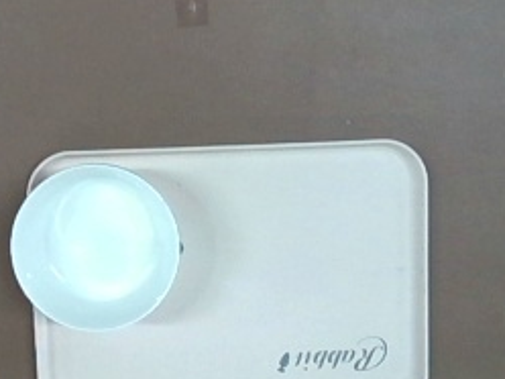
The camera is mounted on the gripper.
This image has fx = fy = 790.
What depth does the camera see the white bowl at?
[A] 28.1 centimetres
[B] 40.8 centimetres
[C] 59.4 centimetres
[C]
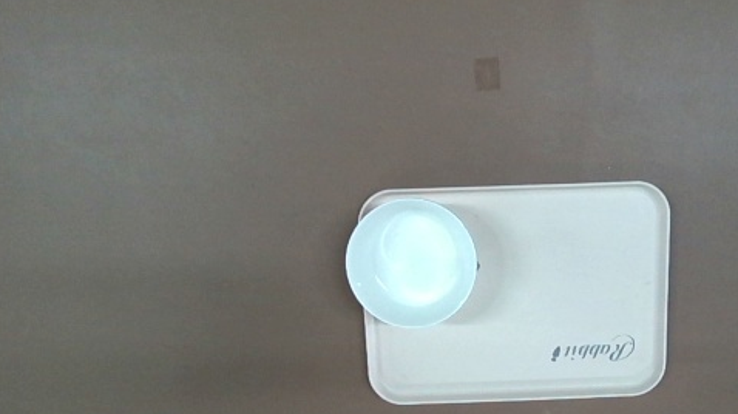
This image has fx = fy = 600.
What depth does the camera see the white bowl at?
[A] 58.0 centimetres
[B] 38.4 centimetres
[A]
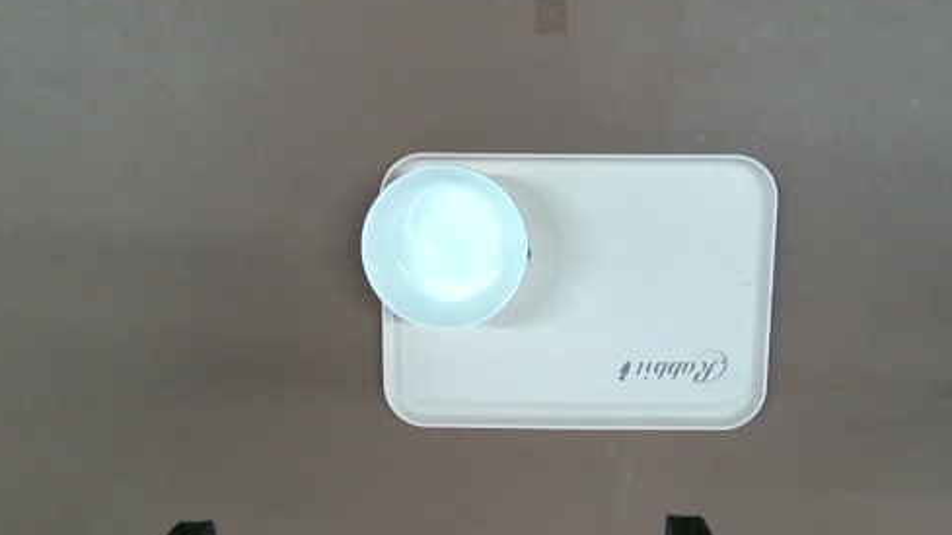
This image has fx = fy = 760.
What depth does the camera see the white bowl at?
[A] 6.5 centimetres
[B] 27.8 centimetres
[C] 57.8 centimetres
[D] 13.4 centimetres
[C]
